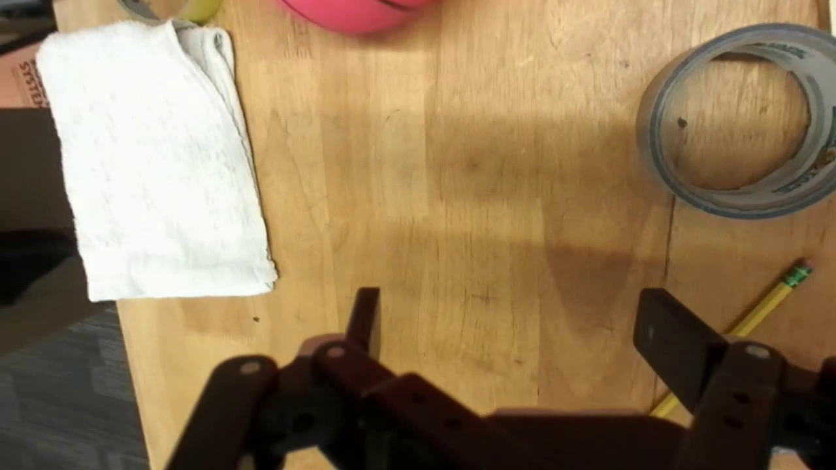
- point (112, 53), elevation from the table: 18 mm
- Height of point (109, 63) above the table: 18 mm
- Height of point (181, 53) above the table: 26 mm
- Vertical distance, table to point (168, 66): 22 mm
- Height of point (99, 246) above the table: 18 mm
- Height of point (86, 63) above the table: 16 mm
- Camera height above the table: 312 mm
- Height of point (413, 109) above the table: 0 mm
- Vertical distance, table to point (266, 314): 0 mm
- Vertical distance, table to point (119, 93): 15 mm
